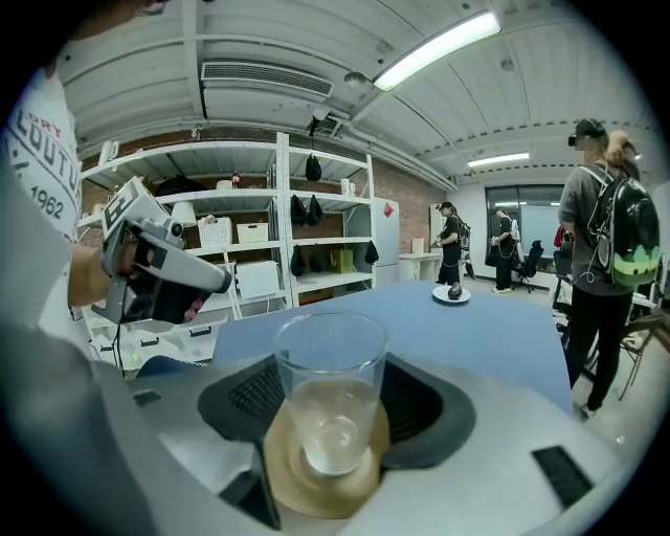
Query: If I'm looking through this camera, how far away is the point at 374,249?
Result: Estimated at 1.66 m.
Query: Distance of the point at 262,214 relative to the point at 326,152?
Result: approx 1.29 m
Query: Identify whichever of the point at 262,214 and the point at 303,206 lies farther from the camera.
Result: My answer is the point at 262,214.
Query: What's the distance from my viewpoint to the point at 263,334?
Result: It's about 0.32 m away.
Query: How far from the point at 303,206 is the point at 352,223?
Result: Straight line: 0.97 m.
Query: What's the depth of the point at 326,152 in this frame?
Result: Roughly 1.93 m from the viewpoint.
